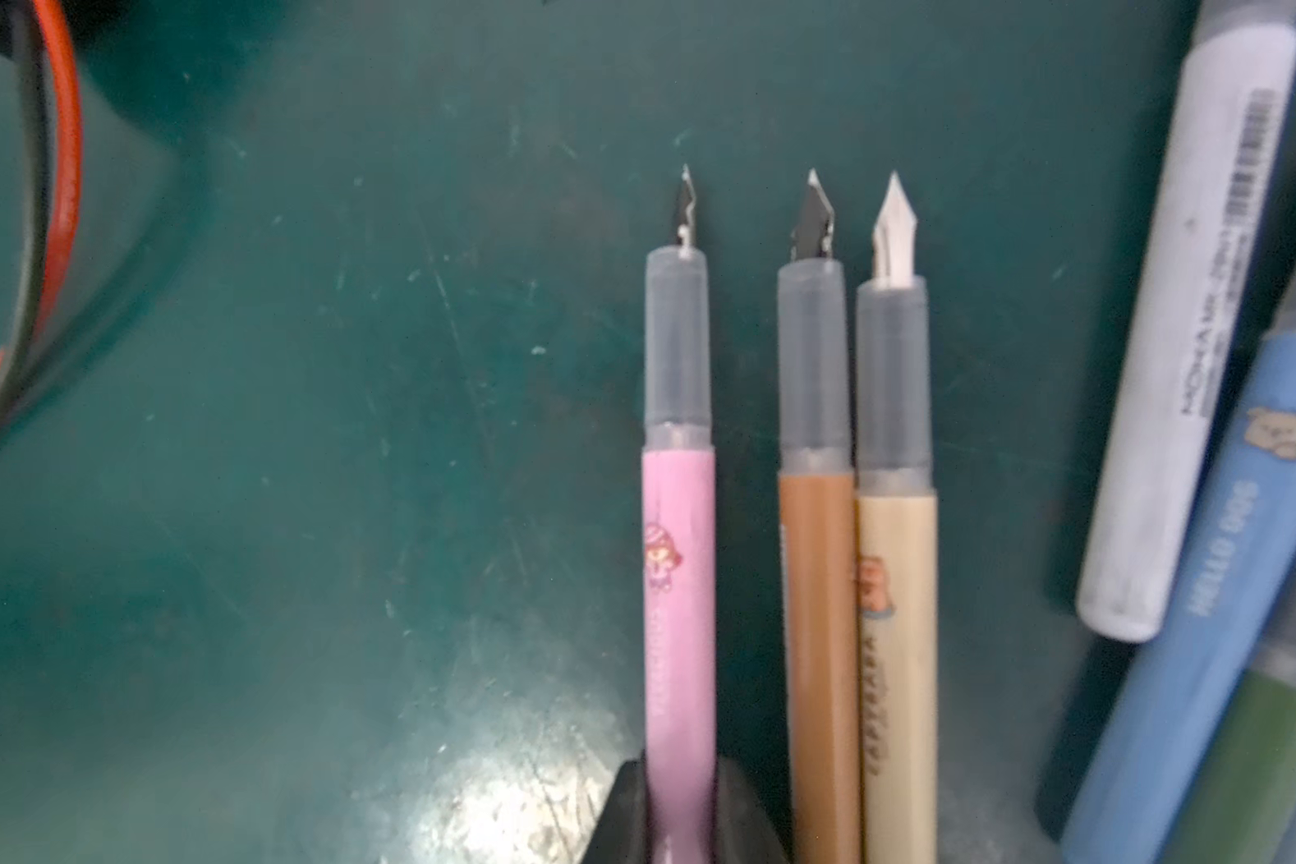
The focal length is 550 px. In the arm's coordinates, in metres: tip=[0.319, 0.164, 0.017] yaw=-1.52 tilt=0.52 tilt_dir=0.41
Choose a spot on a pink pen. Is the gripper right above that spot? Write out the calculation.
Pink pen: pixel (677, 598)
Spot straight below the gripper: (677, 790)
Gap right in the picture ≈ 0.003 m
Gap up in the picture ≈ 0.032 m
Picture right, in the arm's axes = (cos(yaw), sin(yaw)) = (cos(-1.52), sin(-1.52)) = (0.051, -0.999)
Picture up, in the arm's axes = (-sin(yaw), cos(yaw)) = (0.999, 0.051)
Move = gap right × picture right + gap up × picture up = 0.003 × (0.051, -0.999) + 0.032 × (0.999, 0.051) = (0.032, -0.001) m
Goal = tip + move = (0.319, 0.164) + (0.032, -0.001) = (0.351, 0.163) m
Length of the move = √(0.032² + (-0.001)²) = 0.032 m
Lined up (within 0.02 m)? 0.032 ≥ 0.02, so no
